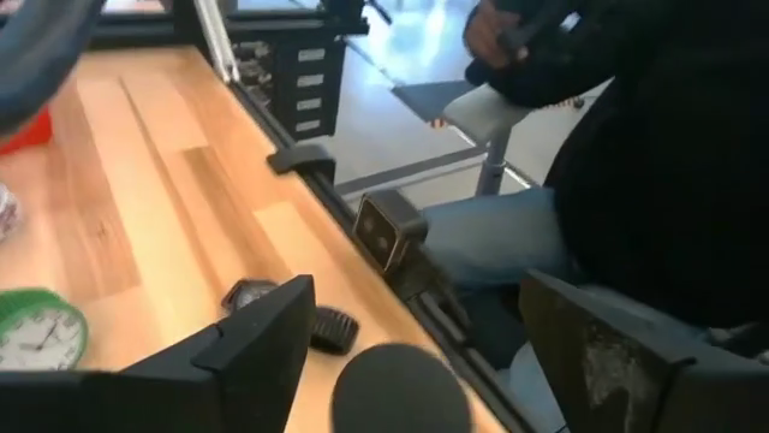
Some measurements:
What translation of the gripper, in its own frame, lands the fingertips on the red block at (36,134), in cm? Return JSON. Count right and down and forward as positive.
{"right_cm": -30.1, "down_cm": -1.4, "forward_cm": 22.6}
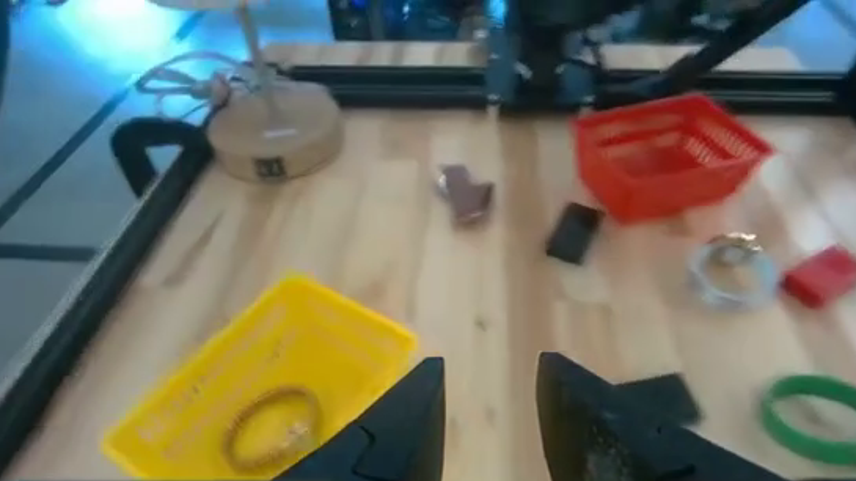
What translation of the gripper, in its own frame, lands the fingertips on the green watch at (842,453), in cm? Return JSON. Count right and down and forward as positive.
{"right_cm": 22.4, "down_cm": 14.1, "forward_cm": 15.2}
